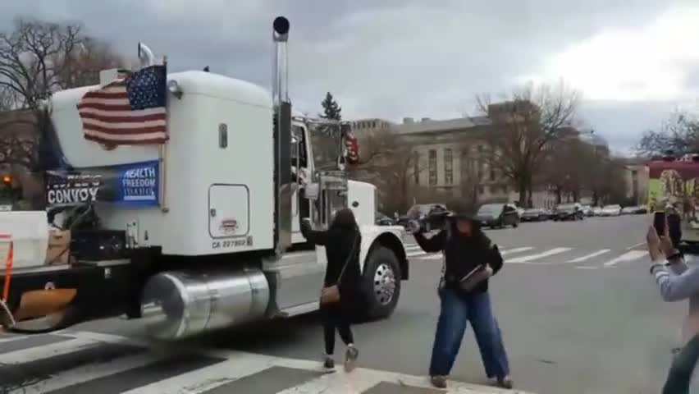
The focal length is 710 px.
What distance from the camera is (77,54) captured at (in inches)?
2012

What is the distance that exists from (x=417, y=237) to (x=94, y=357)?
399 cm

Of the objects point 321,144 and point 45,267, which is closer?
point 45,267

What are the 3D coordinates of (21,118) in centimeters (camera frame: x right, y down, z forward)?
(-1920, -459, 4166)

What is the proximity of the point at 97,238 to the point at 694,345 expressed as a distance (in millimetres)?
5431

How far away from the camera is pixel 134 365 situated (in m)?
7.46

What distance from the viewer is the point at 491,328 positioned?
20.8 feet

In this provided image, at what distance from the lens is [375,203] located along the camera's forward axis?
1047 centimetres

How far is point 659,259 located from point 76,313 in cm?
509

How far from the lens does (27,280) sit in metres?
6.05

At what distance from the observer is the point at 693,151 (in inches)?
1575

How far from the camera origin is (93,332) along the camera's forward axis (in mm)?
9492

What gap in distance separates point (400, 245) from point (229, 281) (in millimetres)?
3261

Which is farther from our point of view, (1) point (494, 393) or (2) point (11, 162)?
(2) point (11, 162)

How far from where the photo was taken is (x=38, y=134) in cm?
852

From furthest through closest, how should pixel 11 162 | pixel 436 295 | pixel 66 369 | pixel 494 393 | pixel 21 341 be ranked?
pixel 11 162, pixel 436 295, pixel 21 341, pixel 66 369, pixel 494 393

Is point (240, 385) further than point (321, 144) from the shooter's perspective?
No

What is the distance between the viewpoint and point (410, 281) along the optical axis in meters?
15.5

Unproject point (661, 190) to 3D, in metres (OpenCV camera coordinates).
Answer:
(6.04, -0.13, 13.75)

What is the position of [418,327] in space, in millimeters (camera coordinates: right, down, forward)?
(908, 1734, 9422)

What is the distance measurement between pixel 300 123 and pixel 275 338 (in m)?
2.71

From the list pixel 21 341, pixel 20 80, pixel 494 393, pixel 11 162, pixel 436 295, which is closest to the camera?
pixel 494 393

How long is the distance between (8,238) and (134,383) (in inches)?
70.6
